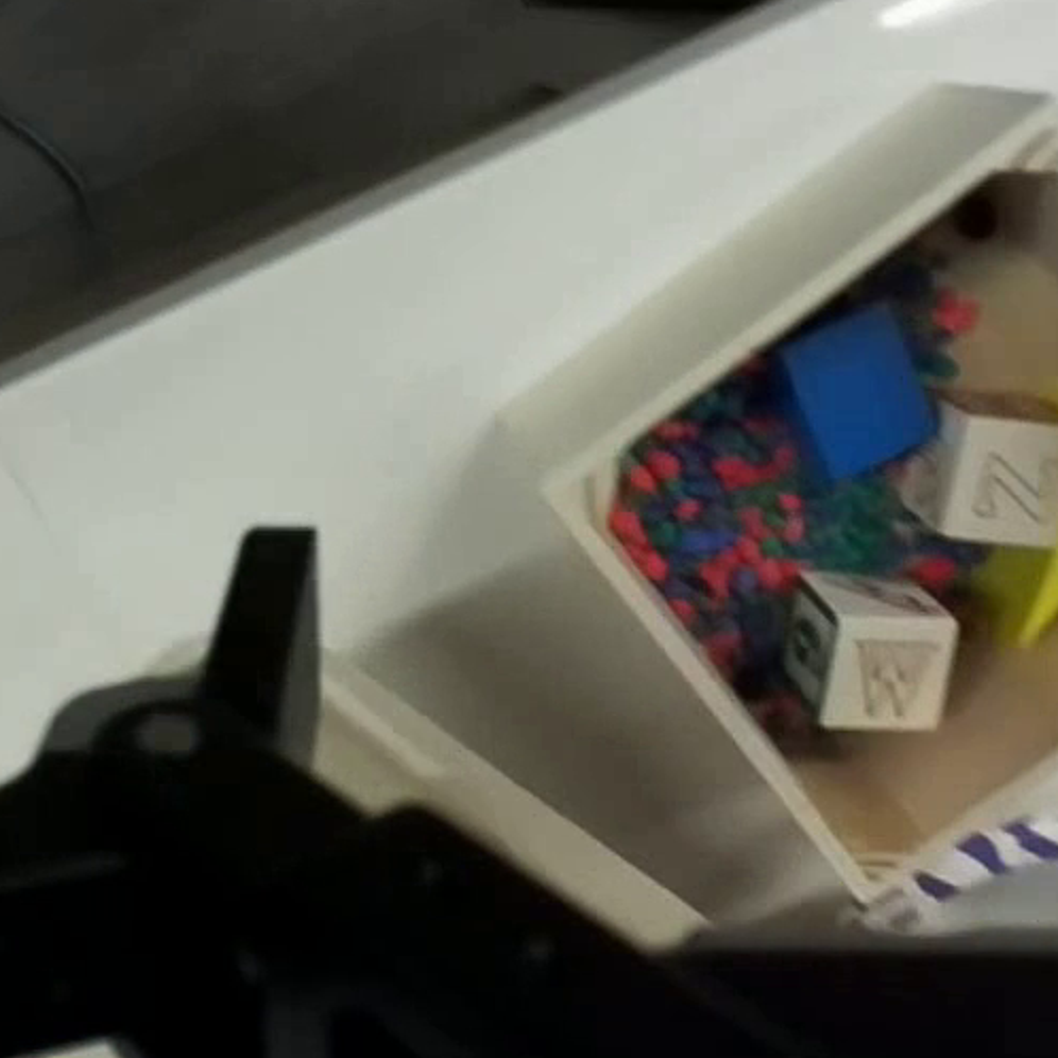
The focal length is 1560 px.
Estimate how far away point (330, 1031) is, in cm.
9.4
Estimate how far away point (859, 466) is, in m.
0.369
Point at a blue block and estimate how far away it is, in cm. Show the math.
Location: (857, 402)
Opposite edges: (792, 419), (916, 369)
Size in pixels = sqrt((916 - 792)^2 + (419 - 369)^2) = 134 px
Physical size ≈ 3.2 cm
Distance = focal length * physical size / size in pixels = 1560 * 3.2 / 134 = 37.3 cm
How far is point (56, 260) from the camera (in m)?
1.261
